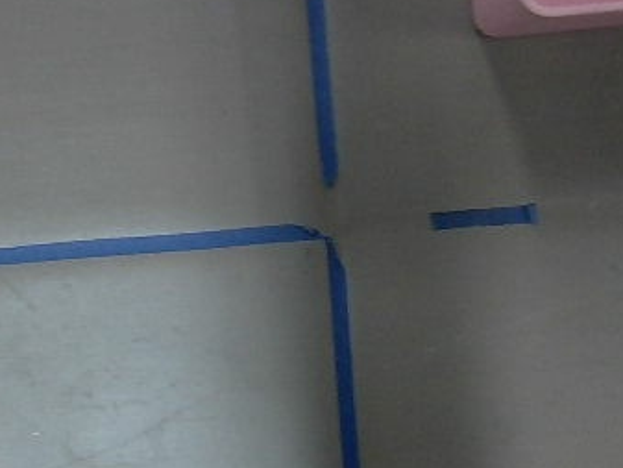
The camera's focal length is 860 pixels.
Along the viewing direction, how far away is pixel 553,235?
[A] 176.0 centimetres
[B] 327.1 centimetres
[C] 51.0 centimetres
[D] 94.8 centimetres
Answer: [C]
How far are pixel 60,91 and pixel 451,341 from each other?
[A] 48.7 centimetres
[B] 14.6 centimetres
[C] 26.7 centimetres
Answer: [C]
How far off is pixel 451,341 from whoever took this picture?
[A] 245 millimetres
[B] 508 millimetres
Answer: [B]
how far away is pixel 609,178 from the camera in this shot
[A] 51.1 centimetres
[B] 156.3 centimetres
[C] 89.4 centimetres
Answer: [A]
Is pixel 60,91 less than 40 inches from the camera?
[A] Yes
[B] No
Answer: [A]
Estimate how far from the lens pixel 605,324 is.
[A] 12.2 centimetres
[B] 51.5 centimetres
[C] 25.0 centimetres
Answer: [B]
